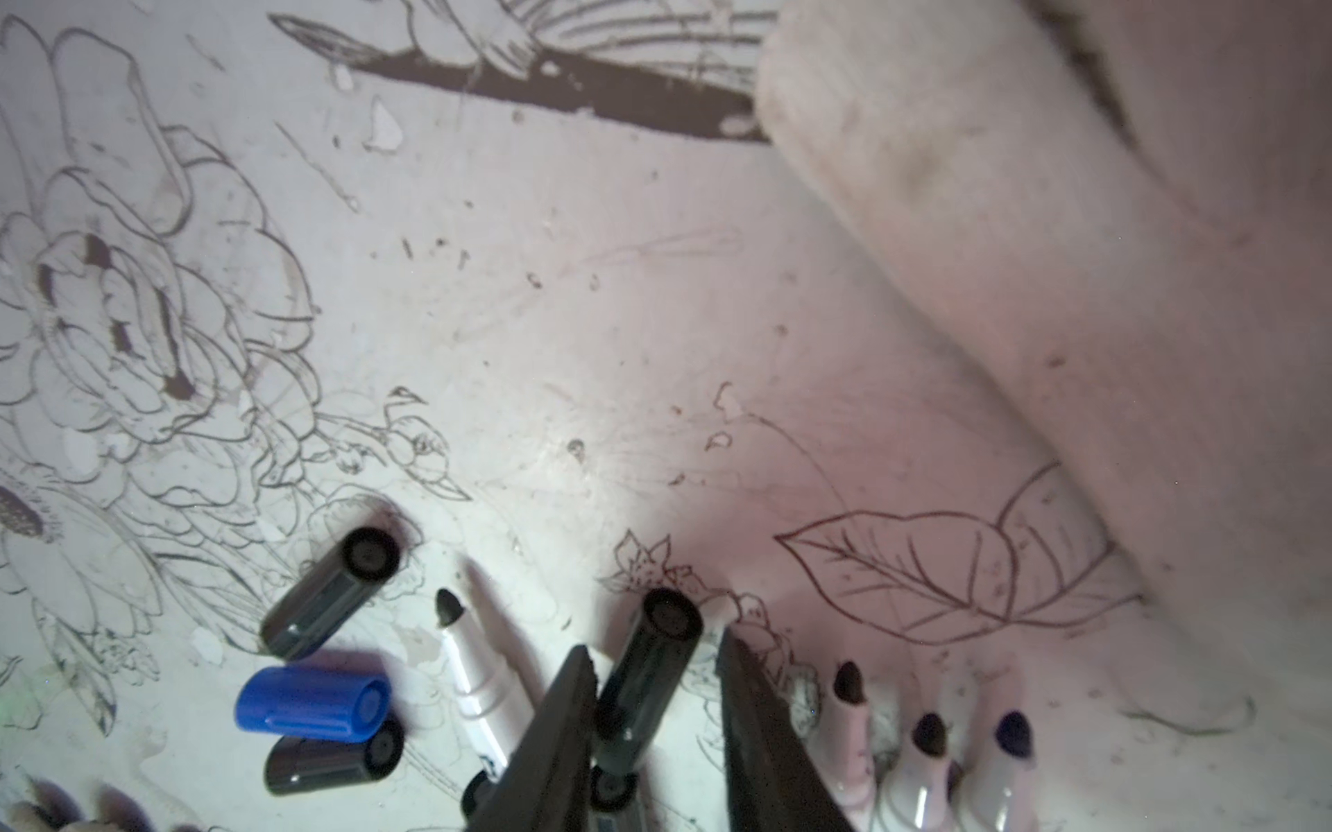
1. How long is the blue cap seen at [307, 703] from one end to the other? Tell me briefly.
About 0.037 metres, I think.
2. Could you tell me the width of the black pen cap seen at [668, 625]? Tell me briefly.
Looks like 0.012 metres.
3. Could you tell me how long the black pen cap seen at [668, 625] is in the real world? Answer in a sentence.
It's 0.038 metres long.
